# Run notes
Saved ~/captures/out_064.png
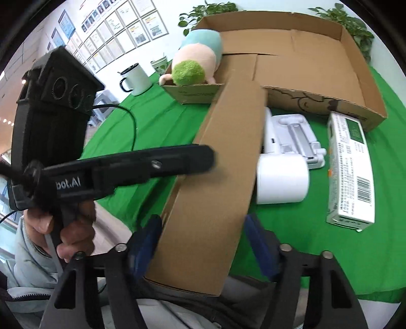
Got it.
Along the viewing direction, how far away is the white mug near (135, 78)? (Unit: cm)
44.7 cm
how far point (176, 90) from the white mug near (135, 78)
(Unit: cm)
28.0 cm
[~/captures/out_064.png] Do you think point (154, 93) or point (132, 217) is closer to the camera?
point (132, 217)
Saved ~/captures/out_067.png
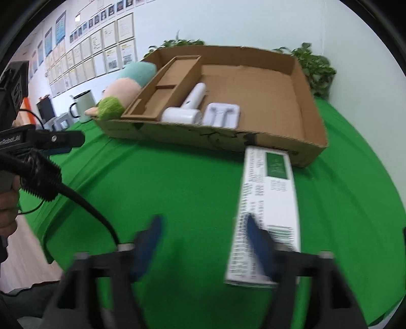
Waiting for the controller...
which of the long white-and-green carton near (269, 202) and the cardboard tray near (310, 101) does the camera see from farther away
the cardboard tray
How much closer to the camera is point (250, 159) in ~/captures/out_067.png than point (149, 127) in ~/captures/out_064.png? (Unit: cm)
14.9 cm
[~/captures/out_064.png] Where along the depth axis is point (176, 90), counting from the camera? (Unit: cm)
30.8 cm
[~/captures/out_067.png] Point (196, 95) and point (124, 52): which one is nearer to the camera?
point (196, 95)
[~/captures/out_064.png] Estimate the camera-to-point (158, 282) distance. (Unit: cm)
9.7 cm
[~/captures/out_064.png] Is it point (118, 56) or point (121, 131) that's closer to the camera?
point (121, 131)
